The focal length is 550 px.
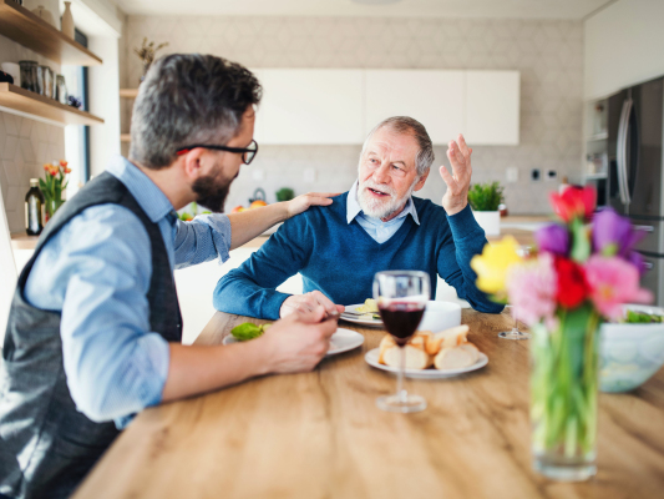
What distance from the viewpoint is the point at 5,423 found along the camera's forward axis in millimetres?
959

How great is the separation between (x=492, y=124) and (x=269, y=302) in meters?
3.96

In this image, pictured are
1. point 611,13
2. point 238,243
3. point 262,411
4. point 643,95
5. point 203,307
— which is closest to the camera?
point 262,411

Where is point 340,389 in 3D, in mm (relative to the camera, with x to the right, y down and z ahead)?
(14, 222, 877)

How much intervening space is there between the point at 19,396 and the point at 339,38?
4.67m

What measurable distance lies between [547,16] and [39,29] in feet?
13.9

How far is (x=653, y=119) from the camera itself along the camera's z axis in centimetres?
380

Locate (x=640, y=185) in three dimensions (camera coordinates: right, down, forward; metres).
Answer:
(2.24, -0.46, 3.96)

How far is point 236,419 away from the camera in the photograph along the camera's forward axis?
76 cm

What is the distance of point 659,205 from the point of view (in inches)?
149

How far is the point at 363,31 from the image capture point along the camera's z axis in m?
5.06

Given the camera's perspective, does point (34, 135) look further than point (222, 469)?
Yes

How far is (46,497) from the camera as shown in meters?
0.95

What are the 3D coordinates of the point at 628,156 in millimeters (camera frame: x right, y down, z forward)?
(2183, -683, 4031)

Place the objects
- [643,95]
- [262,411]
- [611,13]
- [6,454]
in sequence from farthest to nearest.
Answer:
[611,13] > [643,95] > [6,454] > [262,411]

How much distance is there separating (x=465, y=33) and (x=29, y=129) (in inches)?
146

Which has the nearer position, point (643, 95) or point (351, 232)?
point (351, 232)

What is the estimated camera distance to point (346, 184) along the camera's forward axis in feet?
17.0

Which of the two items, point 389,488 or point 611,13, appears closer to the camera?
point 389,488

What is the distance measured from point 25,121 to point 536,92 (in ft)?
13.9

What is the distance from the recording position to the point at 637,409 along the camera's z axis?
0.78 m

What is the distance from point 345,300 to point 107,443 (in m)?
0.97

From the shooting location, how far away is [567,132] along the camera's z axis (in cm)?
526
